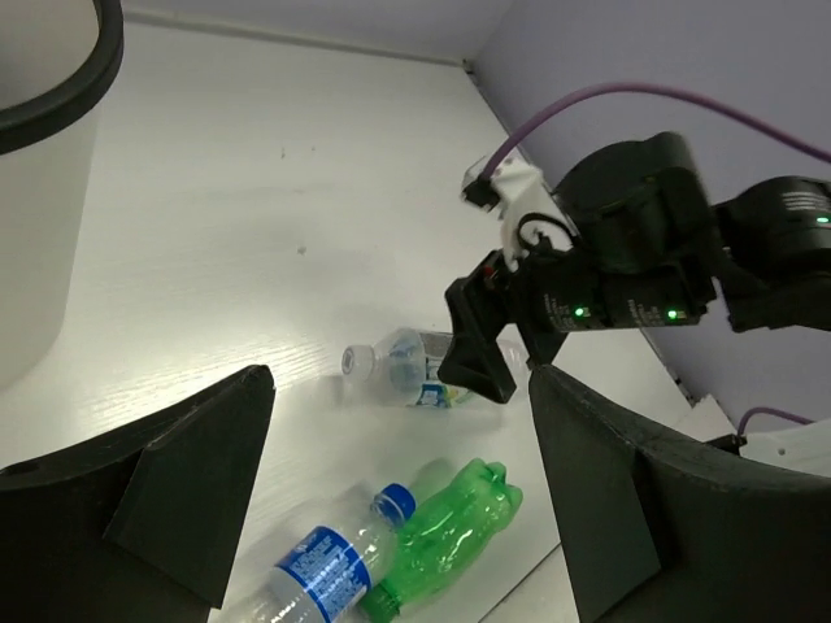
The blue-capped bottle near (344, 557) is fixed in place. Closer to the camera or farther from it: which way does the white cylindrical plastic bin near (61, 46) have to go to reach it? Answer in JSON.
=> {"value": "farther"}
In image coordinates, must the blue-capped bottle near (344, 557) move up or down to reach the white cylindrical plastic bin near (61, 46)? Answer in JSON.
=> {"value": "up"}
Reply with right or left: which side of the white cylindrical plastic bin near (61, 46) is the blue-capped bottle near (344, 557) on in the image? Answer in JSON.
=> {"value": "right"}
